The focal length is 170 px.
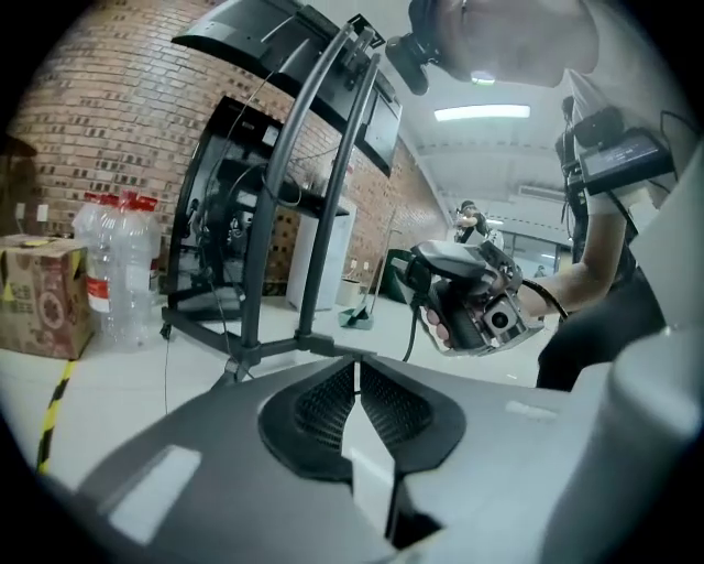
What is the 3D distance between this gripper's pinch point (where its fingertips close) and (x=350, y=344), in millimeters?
912

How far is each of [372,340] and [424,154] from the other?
10.350 feet

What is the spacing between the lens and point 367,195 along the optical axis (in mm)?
1777

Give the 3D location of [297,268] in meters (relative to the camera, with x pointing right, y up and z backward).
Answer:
(-0.396, 0.070, -1.182)

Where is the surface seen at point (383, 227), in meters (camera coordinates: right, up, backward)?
(0.426, 0.679, -2.165)

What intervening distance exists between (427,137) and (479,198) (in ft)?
6.664

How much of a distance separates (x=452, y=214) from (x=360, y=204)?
4073 millimetres

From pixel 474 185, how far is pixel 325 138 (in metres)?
3.361

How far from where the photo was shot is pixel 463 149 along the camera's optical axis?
1.984 meters

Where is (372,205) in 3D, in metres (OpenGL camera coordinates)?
(0.246, 0.861, -1.878)

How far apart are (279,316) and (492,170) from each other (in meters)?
3.881

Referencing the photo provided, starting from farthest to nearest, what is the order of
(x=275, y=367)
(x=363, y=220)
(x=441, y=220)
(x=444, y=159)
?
(x=441, y=220), (x=444, y=159), (x=363, y=220), (x=275, y=367)

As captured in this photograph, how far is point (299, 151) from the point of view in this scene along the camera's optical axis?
1.099 meters

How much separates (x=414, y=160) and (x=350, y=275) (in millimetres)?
2257

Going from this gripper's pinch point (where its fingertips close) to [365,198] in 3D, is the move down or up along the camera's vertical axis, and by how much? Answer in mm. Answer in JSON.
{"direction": "up", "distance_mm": 946}

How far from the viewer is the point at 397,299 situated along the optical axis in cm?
231.6

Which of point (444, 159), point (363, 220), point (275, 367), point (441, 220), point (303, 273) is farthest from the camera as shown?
point (441, 220)

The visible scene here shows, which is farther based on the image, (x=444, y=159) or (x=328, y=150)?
(x=444, y=159)

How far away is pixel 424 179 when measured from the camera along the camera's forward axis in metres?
2.766

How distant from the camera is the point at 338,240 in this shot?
4.136 feet

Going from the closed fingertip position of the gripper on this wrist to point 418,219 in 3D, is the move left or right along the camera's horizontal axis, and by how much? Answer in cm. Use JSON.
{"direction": "right", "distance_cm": 126.5}

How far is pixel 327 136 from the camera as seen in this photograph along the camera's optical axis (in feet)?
3.952

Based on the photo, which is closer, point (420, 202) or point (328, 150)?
point (328, 150)

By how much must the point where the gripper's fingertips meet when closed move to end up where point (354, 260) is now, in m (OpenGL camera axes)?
(0.028, 0.255, -1.814)

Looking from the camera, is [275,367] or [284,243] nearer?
[275,367]

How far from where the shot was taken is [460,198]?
11.338 ft

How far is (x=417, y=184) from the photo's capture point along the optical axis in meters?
2.603
